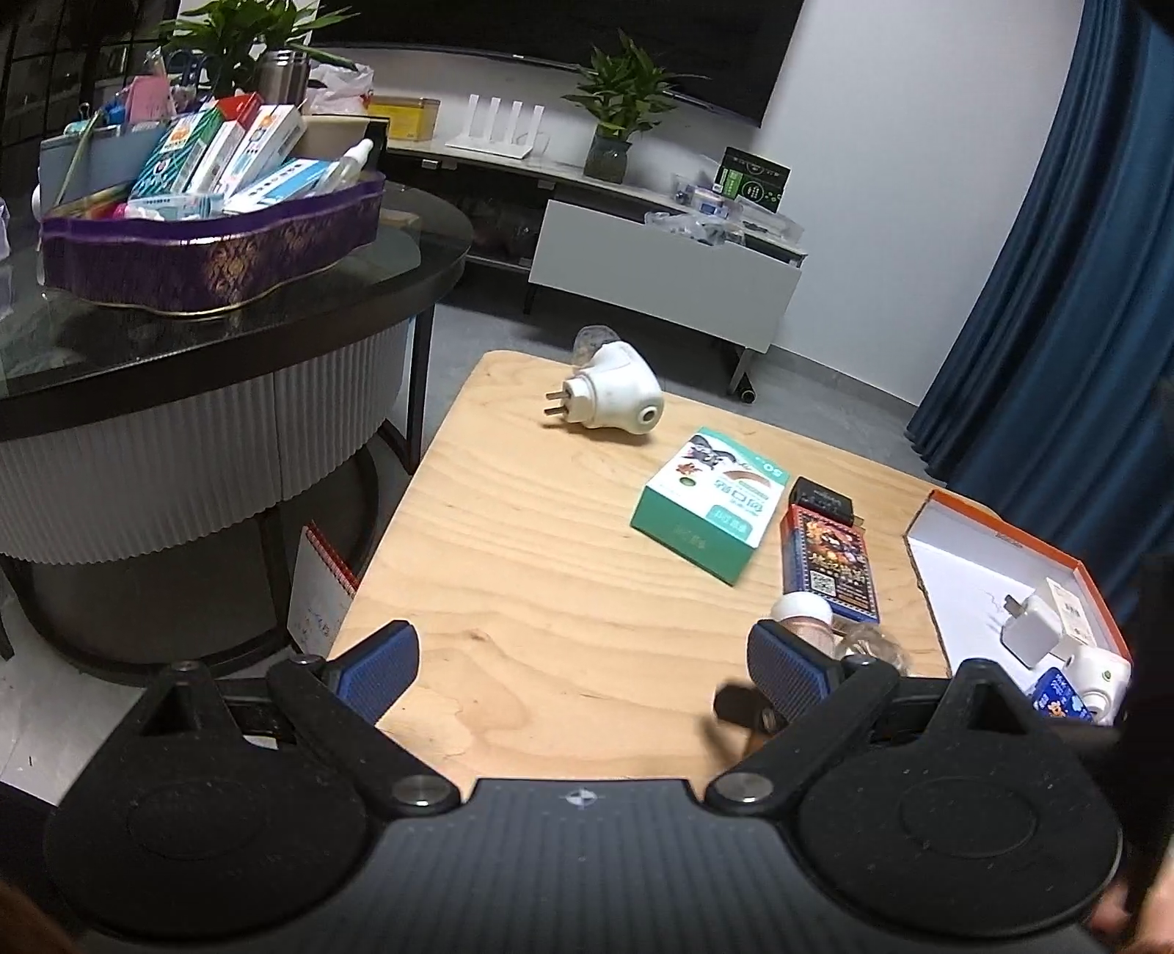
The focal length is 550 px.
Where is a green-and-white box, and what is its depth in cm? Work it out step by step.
Position in the image: (707, 503)
Endpoints: (661, 469), (764, 531)
Span in pixels = sqrt((764 - 661)^2 + (531 - 469)^2) = 120 px
Physical span: about 6.8 cm
Distance from the camera = focal length * physical span / span in pixels = 550 * 6.8 / 120 = 31.2 cm
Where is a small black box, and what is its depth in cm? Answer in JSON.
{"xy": [821, 503], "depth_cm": 35.4}
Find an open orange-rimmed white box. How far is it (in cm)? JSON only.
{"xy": [953, 580], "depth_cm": 36.4}
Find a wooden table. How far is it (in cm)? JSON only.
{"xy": [528, 573], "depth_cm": 26.6}
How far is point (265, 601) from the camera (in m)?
0.561
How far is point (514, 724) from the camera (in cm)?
20.3
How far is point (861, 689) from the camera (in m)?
0.083
